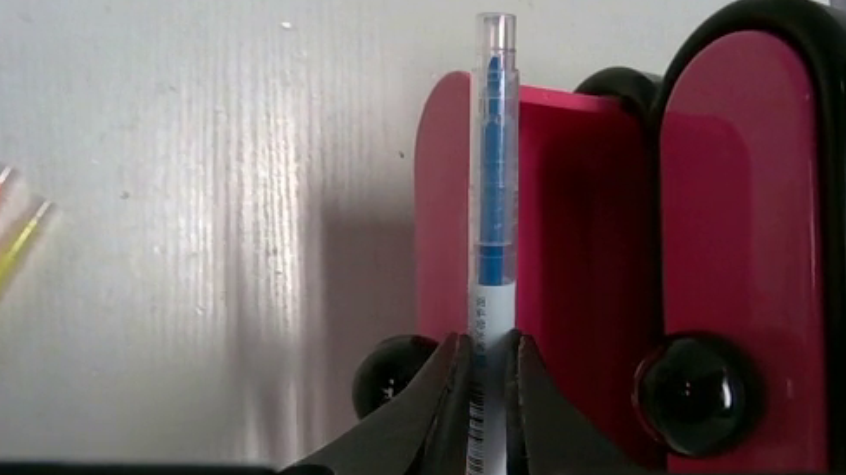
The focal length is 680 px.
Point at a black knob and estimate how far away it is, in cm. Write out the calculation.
Position in the image: (697, 390)
Endpoints: (654, 351), (741, 438)
Apparent size = √((741 − 654)² + (438 − 351)²) = 123 px
Real size ≈ 2.8 cm
Distance = focal length × real size / apparent size = 680 × 2.8 / 123 = 15.5 cm
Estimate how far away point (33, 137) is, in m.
0.22
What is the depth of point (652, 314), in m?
0.21
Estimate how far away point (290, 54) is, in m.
0.27
